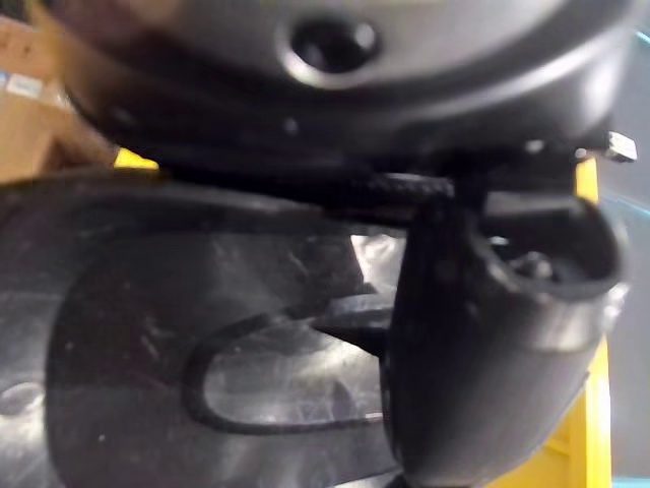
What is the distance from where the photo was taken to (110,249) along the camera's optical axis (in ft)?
0.22

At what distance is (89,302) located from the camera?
0.229 ft

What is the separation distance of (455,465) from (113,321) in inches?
3.24

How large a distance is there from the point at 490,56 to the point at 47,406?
113mm

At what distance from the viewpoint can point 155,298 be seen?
0.07 meters

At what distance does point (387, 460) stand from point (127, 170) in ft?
0.35

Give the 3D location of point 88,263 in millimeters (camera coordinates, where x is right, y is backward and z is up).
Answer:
(-55, -67, -1)

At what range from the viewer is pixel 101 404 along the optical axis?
0.07m

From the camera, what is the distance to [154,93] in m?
0.05

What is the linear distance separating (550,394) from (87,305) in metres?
0.10

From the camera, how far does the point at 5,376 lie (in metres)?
0.07

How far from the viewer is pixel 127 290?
0.07 m

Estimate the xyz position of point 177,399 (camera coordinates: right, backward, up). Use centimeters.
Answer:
(-4.4, -8.3, -3.8)

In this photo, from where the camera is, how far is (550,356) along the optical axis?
4.7 cm

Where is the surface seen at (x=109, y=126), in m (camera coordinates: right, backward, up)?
(-0.040, -0.053, 0.024)

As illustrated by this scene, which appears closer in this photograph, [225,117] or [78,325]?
[225,117]

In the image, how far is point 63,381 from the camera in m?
0.07

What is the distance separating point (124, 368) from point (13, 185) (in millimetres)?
46

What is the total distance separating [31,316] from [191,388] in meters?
0.04

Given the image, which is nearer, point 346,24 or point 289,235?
point 346,24
